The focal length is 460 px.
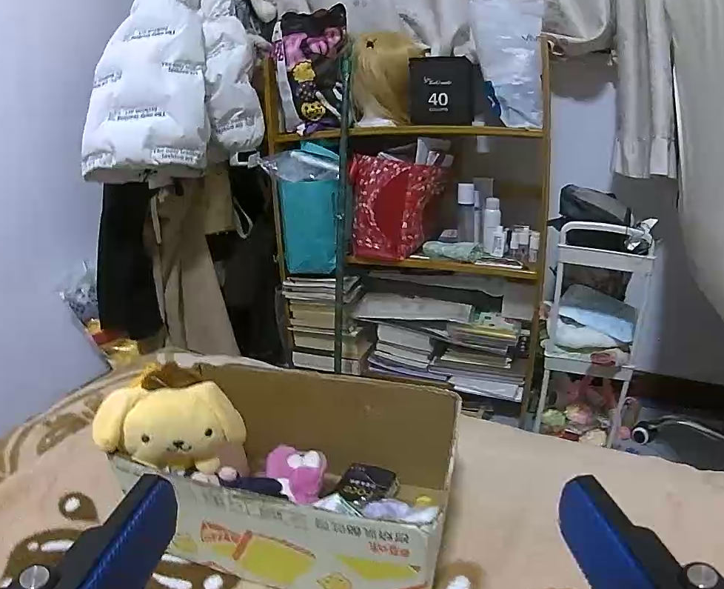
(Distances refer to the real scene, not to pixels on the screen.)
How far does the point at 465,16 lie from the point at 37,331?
4.754ft

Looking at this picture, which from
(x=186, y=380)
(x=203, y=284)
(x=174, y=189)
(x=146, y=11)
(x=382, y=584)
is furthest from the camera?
(x=203, y=284)

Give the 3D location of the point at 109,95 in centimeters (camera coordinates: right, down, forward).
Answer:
(-56.5, -46.4, 85.0)

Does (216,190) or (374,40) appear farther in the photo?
(216,190)

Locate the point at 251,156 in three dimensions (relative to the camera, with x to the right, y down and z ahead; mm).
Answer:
(-276, -351, 1095)

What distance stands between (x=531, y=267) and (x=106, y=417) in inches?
37.60

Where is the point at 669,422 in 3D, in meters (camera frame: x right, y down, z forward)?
(0.786, 0.304, 0.939)

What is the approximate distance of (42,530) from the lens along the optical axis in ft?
1.055

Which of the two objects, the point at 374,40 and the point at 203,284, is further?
the point at 203,284

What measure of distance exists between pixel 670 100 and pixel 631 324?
1.750ft

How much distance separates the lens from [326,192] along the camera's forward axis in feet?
3.552

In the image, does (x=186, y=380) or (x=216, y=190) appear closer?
(x=186, y=380)

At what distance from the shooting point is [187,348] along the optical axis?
1303 millimetres

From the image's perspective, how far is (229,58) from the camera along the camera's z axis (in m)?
0.987

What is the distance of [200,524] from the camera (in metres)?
0.276

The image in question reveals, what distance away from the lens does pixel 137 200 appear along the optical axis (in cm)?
109.7

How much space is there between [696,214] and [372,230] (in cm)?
74.6

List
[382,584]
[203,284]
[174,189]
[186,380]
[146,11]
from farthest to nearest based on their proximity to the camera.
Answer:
1. [203,284]
2. [174,189]
3. [146,11]
4. [186,380]
5. [382,584]

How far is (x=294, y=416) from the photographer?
1.308 feet

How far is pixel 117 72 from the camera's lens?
85.4 centimetres

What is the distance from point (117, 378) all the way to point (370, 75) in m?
0.871

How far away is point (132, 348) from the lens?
3.988ft

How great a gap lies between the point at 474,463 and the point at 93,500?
1.286 feet
